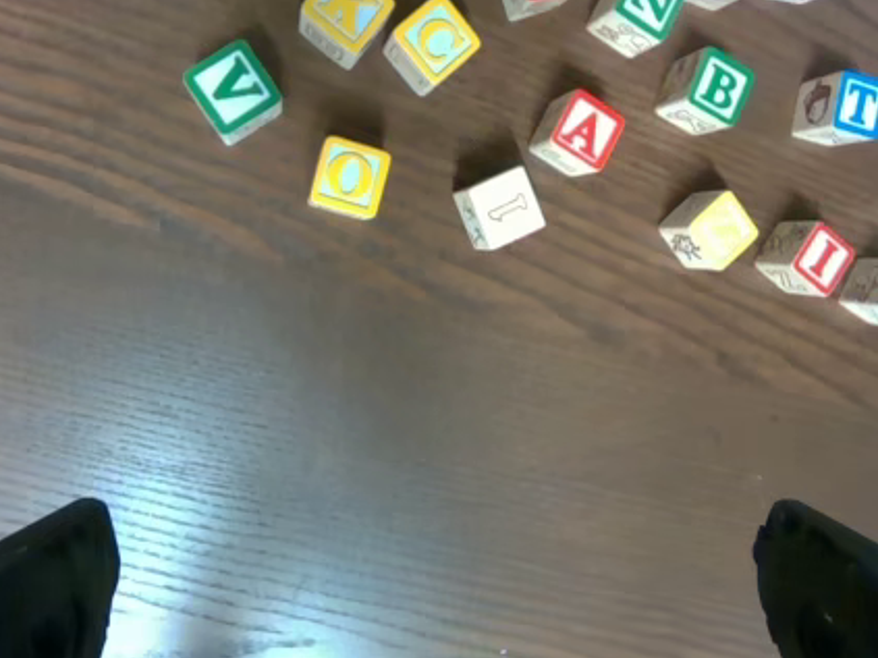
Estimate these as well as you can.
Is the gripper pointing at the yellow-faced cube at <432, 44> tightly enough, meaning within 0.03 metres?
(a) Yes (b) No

b

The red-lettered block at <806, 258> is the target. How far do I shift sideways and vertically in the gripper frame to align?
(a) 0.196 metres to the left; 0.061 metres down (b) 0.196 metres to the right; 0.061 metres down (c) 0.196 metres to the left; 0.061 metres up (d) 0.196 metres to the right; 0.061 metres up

b

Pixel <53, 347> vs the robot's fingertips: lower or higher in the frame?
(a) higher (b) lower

a

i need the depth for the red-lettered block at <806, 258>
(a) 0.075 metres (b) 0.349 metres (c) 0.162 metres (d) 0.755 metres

b

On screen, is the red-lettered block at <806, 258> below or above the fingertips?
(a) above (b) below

a

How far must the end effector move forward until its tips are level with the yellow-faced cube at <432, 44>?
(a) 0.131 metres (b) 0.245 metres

b

